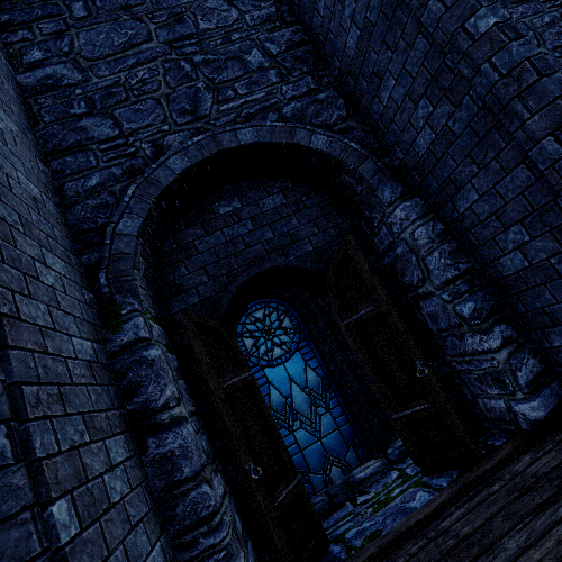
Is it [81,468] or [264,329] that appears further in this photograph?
[264,329]

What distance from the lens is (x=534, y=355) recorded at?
344 cm

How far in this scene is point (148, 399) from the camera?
3.13 m

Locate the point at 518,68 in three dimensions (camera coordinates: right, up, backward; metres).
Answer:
(1.77, 1.59, -2.47)

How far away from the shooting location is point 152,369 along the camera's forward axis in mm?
3213

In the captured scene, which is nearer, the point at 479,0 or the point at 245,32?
the point at 479,0

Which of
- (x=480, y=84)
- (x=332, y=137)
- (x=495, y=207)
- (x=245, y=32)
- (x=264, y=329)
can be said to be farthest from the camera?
(x=264, y=329)

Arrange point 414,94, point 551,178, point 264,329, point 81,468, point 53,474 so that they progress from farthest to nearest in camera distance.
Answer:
point 264,329
point 414,94
point 551,178
point 81,468
point 53,474

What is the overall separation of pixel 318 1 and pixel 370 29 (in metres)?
1.09

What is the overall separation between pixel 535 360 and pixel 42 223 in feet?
15.2

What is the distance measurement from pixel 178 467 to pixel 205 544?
0.57m

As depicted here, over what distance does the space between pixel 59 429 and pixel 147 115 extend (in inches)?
138

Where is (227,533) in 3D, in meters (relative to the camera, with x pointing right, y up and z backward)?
(-0.40, -1.96, -3.00)

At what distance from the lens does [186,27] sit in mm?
4627

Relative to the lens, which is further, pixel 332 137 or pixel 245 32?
pixel 245 32

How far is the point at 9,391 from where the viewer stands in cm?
184

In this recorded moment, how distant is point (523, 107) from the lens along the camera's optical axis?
2.48 metres

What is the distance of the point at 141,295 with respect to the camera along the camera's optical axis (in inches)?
142

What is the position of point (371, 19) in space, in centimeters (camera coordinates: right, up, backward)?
(94, 272, -349)

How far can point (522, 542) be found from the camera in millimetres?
2351

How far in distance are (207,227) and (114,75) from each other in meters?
2.14

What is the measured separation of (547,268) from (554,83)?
4.73 ft

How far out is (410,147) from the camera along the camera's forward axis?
3815 mm
